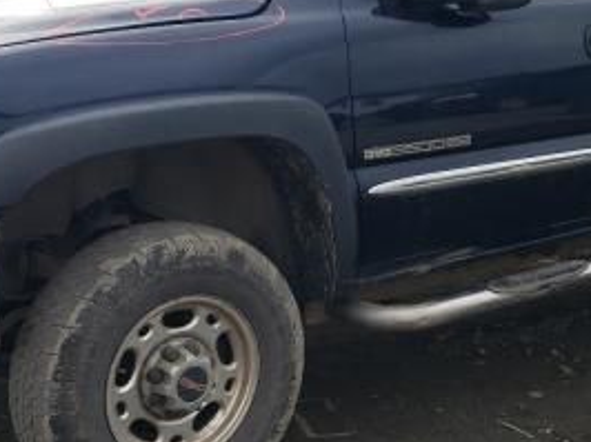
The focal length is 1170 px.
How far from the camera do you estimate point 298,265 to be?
383 cm

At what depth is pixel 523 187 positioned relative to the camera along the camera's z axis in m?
4.02

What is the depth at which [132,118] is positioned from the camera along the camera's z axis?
319 cm

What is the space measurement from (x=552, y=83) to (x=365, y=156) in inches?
32.5

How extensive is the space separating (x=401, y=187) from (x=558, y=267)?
850 mm

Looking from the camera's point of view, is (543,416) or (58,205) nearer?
(58,205)

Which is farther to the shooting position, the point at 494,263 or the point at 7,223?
the point at 494,263

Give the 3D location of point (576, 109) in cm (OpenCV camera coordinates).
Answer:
(101, -40, 412)

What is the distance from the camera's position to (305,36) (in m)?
3.52

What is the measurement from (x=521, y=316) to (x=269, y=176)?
2.01 m

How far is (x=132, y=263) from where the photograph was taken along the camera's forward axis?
3269mm

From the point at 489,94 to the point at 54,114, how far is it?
4.91ft

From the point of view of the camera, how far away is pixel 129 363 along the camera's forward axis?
3400 mm

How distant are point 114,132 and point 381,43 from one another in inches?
37.5

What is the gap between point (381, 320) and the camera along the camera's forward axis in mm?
3766

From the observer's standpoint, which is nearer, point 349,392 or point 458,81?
point 458,81

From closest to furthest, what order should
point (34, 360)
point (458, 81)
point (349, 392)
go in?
point (34, 360) → point (458, 81) → point (349, 392)

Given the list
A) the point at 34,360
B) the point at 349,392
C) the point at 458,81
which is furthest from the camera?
the point at 349,392

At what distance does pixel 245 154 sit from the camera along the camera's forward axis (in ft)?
12.2

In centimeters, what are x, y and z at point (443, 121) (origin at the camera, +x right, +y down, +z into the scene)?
(48, -33, 378)

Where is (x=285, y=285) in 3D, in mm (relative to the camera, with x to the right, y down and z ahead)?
(-29, 196, 3564)

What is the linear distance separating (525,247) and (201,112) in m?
1.49

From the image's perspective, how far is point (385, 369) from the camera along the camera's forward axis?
4712 mm
